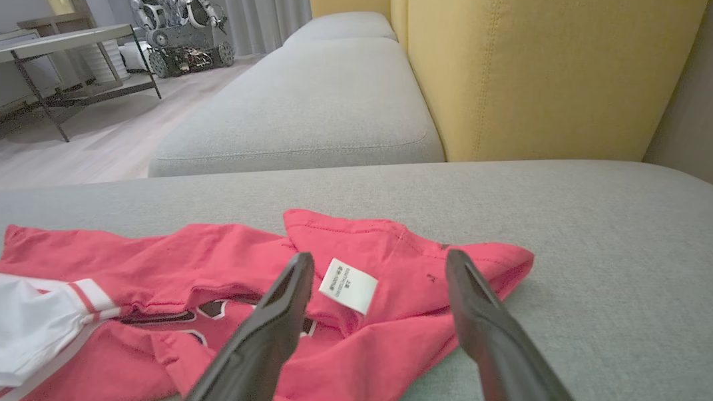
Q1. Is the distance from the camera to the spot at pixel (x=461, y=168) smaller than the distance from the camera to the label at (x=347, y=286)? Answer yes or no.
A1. No.

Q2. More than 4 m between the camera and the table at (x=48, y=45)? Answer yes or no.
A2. No.

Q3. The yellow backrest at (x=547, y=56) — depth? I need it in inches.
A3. 17.0 in.

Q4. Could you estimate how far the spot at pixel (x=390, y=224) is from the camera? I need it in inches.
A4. 9.4 in.

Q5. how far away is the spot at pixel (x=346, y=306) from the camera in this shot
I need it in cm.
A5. 18.6 cm.

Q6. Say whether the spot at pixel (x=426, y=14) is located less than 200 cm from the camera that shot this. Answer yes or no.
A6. Yes.

